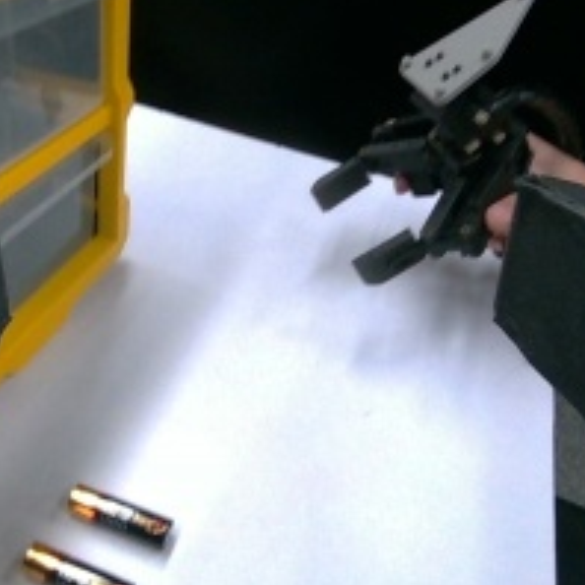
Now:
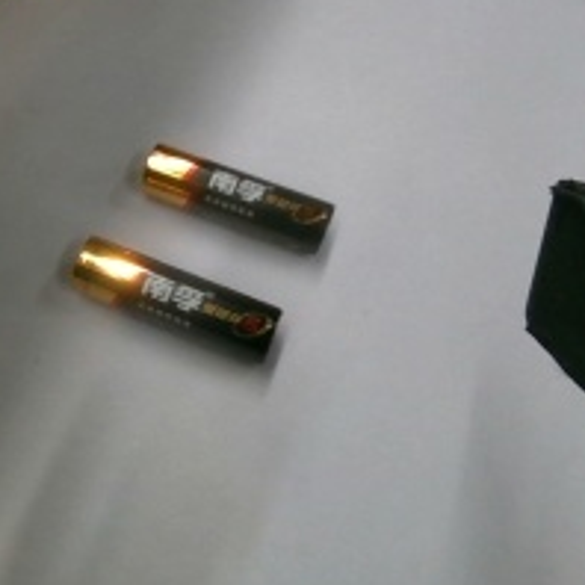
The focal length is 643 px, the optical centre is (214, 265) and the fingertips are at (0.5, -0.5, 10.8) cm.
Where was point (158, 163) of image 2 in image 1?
[76, 495]
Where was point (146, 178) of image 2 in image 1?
[69, 504]
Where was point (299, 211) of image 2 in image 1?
[152, 524]
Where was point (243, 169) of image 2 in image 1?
[123, 499]
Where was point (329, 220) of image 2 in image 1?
[169, 529]
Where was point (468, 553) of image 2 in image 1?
out of view
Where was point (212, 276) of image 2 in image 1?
[101, 564]
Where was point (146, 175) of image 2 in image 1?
[69, 502]
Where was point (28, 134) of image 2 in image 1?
[6, 475]
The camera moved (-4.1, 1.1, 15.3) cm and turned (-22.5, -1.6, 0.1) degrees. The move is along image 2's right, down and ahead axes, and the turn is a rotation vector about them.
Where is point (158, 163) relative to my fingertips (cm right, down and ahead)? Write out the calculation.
Match in image 1: (76, 495)
Lens distortion: small
Without the rotation = (76, 495) rotated by (22.5, 1.6, -0.1) degrees = (102, 233)
Shift in y = 233 − 163 = 70 px
Pixels from centre = 233 − 265 = -32 px
Depth = (focal length × move down − pixels from centre × move ahead) ÷ shift = (643 × 1.1 − (-32) × 15.3) ÷ 70 = (707.3 − (-489.6)) ÷ 70 = 1196.9 ÷ 70 = 17.1 cm
Right of the camera = (x − centre x) × depth ÷ focal length = (158 − 214) × 17.1 ÷ 643 = -1.5 cm
Down from the camera = (y − centre y) × depth ÷ focal length = (163 − 265) × 17.1 ÷ 643 = -2.7 cm
From the fingertips = (right, down, depth) − fingertips = (-1.5, -2.7, 17.1) − (0.5, -0.5, 10.8) = (-2.0, -2.2, 6.3) cm
Between the fingers? no
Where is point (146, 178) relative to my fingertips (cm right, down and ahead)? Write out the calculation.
Match in image 1: (69, 504)
Lens distortion: small
Without the rotation = (69, 504) rotated by (22.5, 1.6, -0.1) degrees = (96, 241)
Shift in y = 241 − 178 = 63 px
Pixels from centre = 241 − 265 = -24 px
Depth = (focal length × move down − pixels from centre × move ahead) ÷ shift = (643 × 1.1 − (-24) × 15.3) ÷ 63 = (707.3 − (-367.2)) ÷ 63 = 1074.5 ÷ 63 = 17.1 cm
Right of the camera = (x − centre x) × depth ÷ focal length = (146 − 214) × 17.1 ÷ 643 = -1.8 cm
Down from the camera = (y − centre y) × depth ÷ focal length = (178 − 265) × 17.1 ÷ 643 = -2.3 cm
From the fingertips = (right, down, depth) − fingertips = (-1.8, -2.3, 17.1) − (0.5, -0.5, 10.8) = (-2.3, -1.8, 6.3) cm
Between the fingers? no
